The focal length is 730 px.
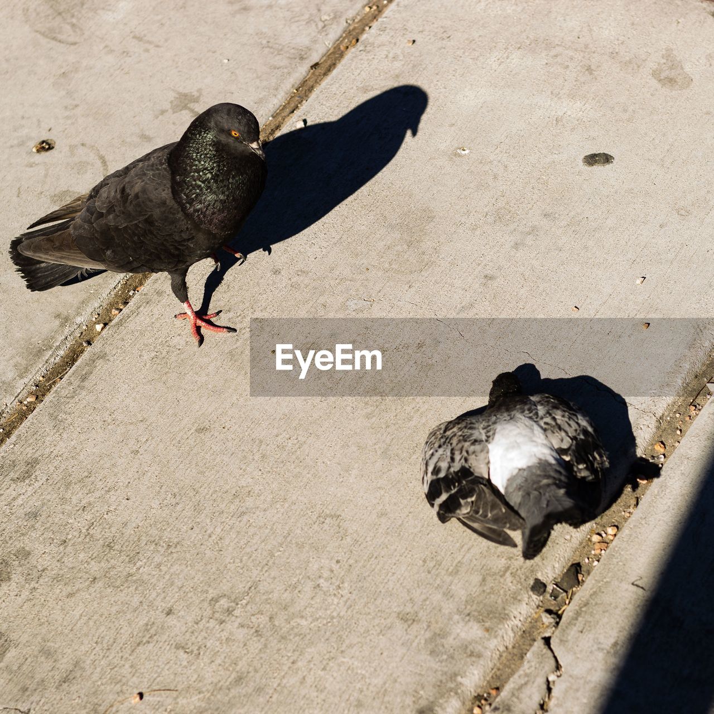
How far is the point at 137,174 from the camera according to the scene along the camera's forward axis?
393 cm

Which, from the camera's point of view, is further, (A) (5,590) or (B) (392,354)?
(B) (392,354)

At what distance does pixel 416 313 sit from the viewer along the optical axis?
161 inches

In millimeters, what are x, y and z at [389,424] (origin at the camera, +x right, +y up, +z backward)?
(162, -341, -3713)

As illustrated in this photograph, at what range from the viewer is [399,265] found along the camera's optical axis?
4293 millimetres

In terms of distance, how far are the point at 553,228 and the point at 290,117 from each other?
6.52 feet

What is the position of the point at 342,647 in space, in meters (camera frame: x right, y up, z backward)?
(-0.06, -1.22, -3.07)

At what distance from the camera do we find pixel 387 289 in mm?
4199

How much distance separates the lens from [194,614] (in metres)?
3.22

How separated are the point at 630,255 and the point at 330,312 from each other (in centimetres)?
174

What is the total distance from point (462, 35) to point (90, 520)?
4142 millimetres

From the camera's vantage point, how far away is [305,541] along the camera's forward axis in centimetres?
338

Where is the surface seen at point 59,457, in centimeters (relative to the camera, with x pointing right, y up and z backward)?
(-153, -51, -376)

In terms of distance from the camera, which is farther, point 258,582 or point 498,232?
point 498,232

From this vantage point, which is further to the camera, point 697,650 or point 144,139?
point 144,139

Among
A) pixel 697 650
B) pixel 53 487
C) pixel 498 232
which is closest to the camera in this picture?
pixel 697 650

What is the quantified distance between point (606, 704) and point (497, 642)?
0.46 meters

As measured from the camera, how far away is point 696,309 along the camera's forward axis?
12.9ft

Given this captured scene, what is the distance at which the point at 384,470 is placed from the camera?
11.7 feet

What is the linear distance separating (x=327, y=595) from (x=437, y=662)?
544mm

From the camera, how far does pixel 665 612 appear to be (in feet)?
9.92

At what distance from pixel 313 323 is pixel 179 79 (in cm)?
244

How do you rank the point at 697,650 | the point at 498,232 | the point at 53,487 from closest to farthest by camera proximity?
the point at 697,650, the point at 53,487, the point at 498,232
